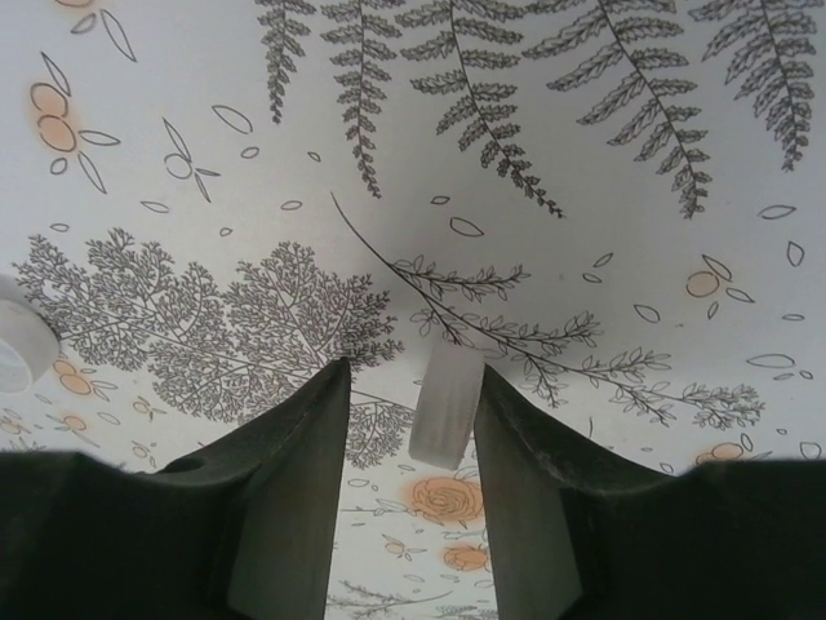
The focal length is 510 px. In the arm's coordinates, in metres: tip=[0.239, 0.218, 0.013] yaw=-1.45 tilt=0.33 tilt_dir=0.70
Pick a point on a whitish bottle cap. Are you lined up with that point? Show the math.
Whitish bottle cap: at (448, 401)
Spot straight below the gripper: (411, 366)
Gap right in the picture ≈ 0.014 m
Gap up in the picture ≈ 0.003 m
Picture right, in the arm's axes = (cos(yaw), sin(yaw)) = (cos(-1.45), sin(-1.45)) = (0.121, -0.993)
Picture up, in the arm's axes = (-sin(yaw), cos(yaw)) = (0.993, 0.121)
Move = gap right * picture right + gap up * picture up = 0.014 * (0.121, -0.993) + 0.003 * (0.993, 0.121) = (0.005, -0.014) m
New position = tip + move = (0.239, 0.218) + (0.005, -0.014) = (0.244, 0.204) m
Length of the move = sqrt(0.005^2 + (-0.014)^2) = 0.015 m
Lined up (within 0.02 m)? 0.015 < 0.02, so yes
